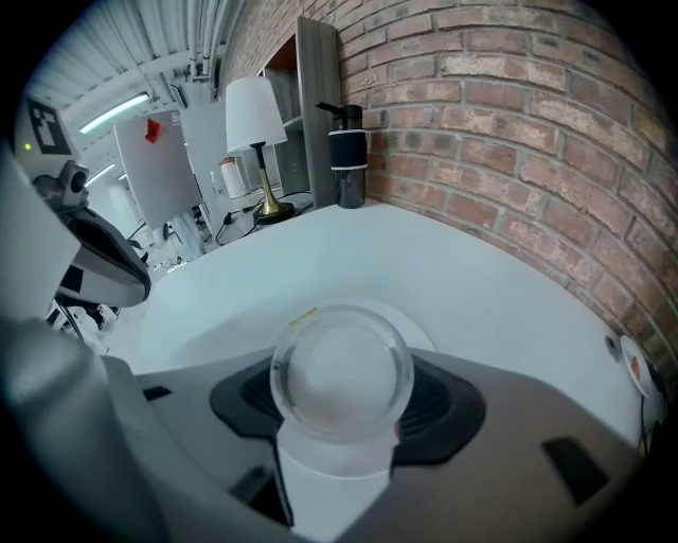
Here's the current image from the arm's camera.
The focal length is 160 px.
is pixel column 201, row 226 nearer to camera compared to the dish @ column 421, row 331 No.
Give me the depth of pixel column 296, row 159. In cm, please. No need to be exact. The depth is 57 centimetres.
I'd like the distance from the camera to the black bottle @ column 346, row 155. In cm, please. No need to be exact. About 32 centimetres.
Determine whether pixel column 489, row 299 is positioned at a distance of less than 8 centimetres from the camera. No.
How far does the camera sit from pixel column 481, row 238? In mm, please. Around 278 millimetres.
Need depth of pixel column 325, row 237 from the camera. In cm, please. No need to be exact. It's roughly 30 centimetres from the lens.
